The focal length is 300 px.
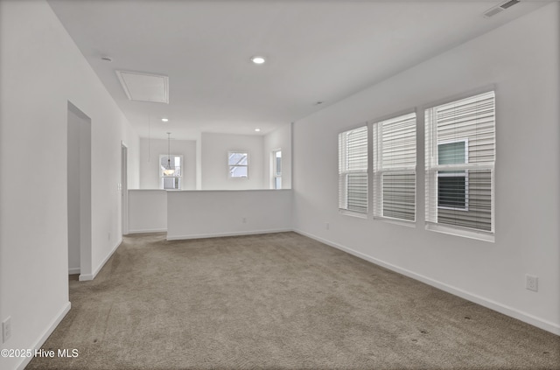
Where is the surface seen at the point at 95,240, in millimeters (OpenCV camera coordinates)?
(-2368, 720, 3809)

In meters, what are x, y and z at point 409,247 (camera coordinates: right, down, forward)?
(1.59, 0.76, 3.63)

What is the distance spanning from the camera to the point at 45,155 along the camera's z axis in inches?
87.2

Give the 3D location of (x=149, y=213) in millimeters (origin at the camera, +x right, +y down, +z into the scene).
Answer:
(-3098, 684, 7016)

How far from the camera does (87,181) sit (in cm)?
356

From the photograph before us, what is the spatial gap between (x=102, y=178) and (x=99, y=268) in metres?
1.22

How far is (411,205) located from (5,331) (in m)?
3.84

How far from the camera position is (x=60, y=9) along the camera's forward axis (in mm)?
2312

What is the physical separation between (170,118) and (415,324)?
5.86 m

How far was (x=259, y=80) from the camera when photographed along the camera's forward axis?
3.99 m

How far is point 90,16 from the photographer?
2.42 m

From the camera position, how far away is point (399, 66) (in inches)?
138

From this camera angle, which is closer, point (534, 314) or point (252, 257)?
point (534, 314)

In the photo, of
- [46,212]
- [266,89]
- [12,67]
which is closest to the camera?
[12,67]

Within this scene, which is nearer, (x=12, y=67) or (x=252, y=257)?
(x=12, y=67)

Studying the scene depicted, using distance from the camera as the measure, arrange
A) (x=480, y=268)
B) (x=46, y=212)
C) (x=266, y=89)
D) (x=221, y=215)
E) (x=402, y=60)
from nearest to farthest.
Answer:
1. (x=46, y=212)
2. (x=480, y=268)
3. (x=402, y=60)
4. (x=266, y=89)
5. (x=221, y=215)

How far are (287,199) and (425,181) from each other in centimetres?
391

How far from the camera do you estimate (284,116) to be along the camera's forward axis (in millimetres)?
6301

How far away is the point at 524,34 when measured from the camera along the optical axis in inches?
97.4

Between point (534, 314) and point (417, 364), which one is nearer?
point (417, 364)

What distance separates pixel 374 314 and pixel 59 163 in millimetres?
3005

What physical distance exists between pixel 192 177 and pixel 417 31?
8.09 meters

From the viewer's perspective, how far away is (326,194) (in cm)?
556
